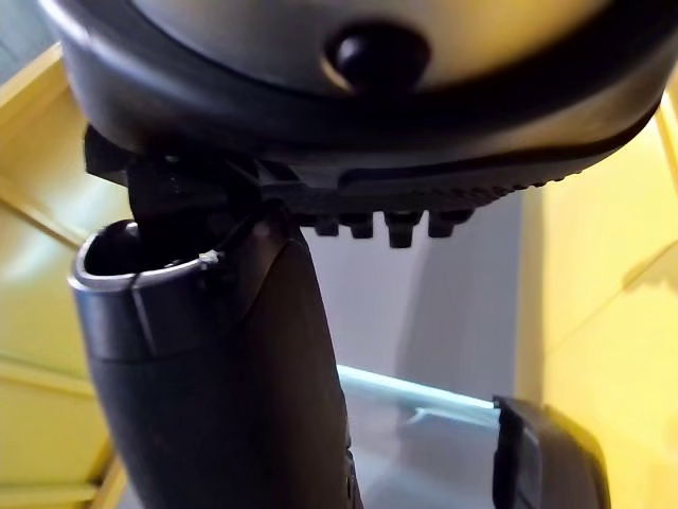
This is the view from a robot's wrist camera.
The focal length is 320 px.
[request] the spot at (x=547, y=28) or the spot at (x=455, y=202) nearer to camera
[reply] the spot at (x=547, y=28)
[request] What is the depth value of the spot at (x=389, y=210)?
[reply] ~8.6 cm
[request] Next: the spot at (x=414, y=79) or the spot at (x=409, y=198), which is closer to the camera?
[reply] the spot at (x=414, y=79)
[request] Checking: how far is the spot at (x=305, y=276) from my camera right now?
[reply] ~7.5 cm
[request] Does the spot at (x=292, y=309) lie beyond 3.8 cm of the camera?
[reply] yes
